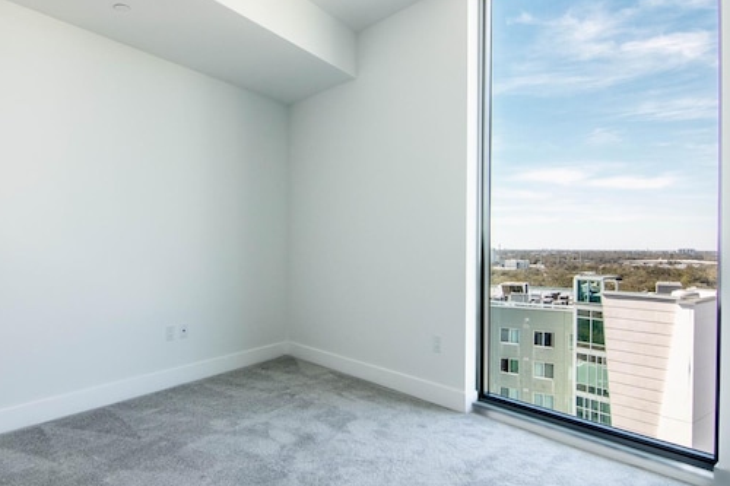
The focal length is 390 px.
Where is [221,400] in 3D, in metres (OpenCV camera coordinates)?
(-1.02, 1.11, 2.70)

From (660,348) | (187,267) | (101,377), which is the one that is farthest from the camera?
(187,267)

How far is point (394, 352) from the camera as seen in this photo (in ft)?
10.0

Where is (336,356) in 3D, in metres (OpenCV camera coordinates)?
(-0.26, 1.00, 3.44)

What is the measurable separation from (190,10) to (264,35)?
19.3 inches

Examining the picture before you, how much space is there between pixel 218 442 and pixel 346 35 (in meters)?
3.11

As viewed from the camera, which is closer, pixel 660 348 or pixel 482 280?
pixel 660 348

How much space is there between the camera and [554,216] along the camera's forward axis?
256 centimetres

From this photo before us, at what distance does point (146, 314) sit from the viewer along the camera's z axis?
2.85 m

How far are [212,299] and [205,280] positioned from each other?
7.0 inches

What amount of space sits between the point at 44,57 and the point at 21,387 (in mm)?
2039

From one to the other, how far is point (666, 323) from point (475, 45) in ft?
6.73

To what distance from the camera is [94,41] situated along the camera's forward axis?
102 inches

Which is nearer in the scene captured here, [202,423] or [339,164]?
[202,423]

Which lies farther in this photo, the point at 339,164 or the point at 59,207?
the point at 339,164

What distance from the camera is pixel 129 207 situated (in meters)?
2.76

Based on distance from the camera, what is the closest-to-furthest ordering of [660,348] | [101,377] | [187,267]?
[660,348], [101,377], [187,267]

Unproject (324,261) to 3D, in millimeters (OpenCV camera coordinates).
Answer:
(-383, 176, 3605)

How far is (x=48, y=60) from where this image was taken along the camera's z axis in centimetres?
237

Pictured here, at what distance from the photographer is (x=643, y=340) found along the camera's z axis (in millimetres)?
2235

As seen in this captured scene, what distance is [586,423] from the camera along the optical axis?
2.36 metres

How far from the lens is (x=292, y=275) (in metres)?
3.89

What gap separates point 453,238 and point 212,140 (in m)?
2.16
